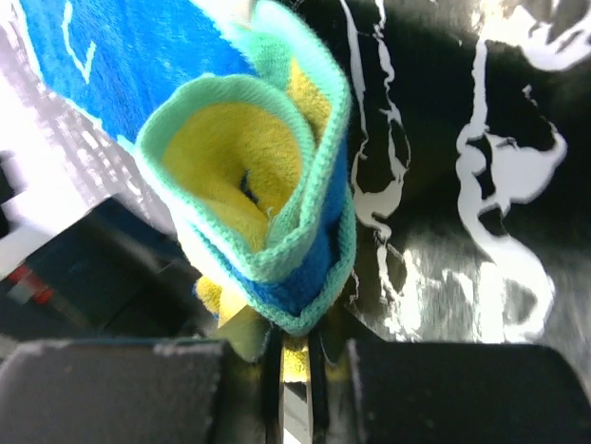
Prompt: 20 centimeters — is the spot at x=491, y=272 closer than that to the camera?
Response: Yep

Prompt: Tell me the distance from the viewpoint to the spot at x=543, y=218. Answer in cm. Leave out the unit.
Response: 8.7

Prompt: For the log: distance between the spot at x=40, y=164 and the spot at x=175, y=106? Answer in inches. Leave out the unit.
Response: 27.1

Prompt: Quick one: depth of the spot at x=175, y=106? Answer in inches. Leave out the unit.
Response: 4.0

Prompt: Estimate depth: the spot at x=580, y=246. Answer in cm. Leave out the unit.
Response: 8.4

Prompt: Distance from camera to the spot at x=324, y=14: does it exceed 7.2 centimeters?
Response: Yep

